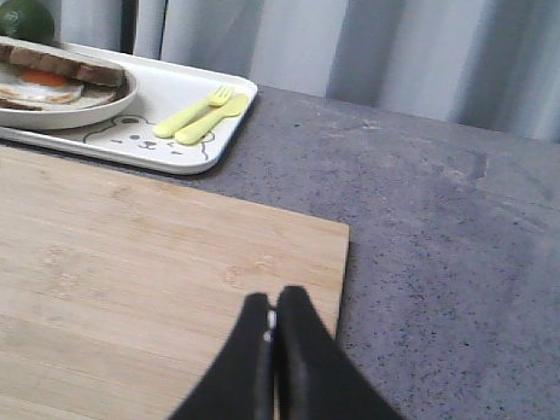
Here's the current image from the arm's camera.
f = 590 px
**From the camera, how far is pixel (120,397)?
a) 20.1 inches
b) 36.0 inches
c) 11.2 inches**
c

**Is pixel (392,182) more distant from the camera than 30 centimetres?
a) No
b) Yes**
b

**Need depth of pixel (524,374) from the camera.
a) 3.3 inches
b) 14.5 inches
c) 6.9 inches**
b

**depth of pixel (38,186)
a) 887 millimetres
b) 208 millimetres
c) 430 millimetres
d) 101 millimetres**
c

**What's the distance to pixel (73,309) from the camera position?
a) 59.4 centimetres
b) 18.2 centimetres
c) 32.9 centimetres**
c

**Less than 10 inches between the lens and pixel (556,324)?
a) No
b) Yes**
a

